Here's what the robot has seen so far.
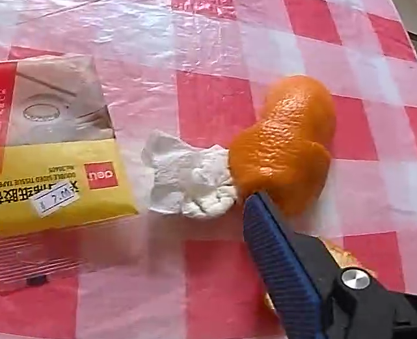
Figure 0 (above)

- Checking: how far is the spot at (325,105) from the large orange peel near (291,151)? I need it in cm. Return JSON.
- {"estimate_cm": 5.3}
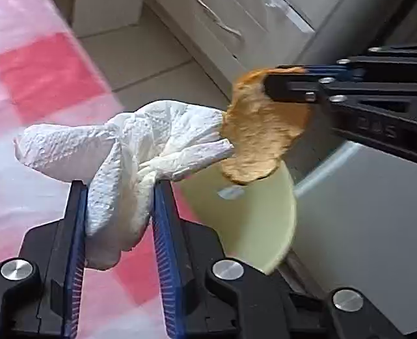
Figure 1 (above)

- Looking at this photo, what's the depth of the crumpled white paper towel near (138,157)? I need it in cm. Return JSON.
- {"estimate_cm": 12.9}
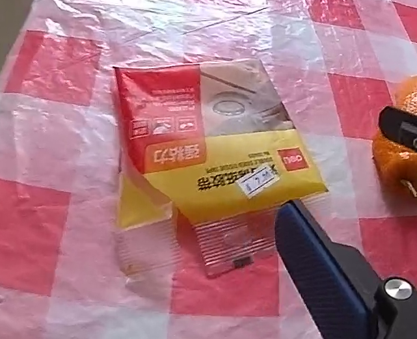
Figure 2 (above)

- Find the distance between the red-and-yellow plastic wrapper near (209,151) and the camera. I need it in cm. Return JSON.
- {"estimate_cm": 21.2}
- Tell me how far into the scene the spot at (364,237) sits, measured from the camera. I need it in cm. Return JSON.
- {"estimate_cm": 22.3}
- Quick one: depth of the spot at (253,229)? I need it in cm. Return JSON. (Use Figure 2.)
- {"estimate_cm": 20.6}
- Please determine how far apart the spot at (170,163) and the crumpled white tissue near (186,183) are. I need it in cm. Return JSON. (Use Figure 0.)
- {"estimate_cm": 1.4}
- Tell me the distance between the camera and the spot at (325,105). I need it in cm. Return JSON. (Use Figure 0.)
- {"estimate_cm": 25.3}
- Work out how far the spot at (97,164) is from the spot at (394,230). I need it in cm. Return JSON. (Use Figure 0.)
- {"estimate_cm": 21.6}
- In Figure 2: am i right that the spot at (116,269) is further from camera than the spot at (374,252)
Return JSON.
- {"estimate": false}
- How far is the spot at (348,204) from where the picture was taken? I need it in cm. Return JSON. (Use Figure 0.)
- {"estimate_cm": 26.8}
